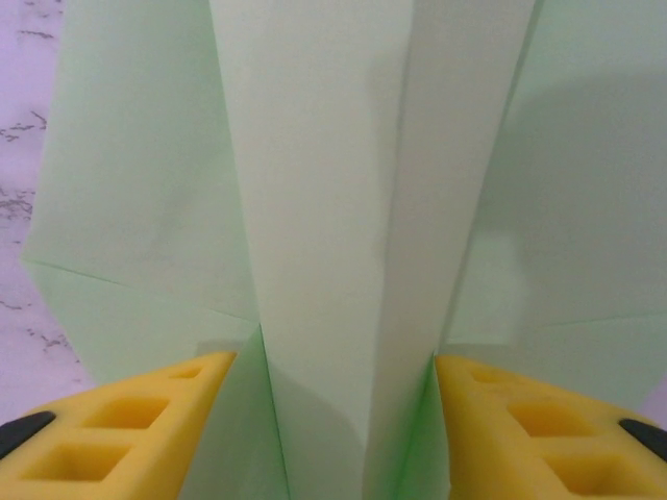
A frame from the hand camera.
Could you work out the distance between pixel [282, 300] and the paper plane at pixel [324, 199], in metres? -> Around 0.023 m.
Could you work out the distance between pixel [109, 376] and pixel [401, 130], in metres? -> Around 0.083 m.
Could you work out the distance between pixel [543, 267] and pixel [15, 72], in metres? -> Around 0.126 m.
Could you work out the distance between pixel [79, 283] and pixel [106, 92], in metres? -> Around 0.044 m.
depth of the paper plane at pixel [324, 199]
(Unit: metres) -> Its depth is about 0.074 m.
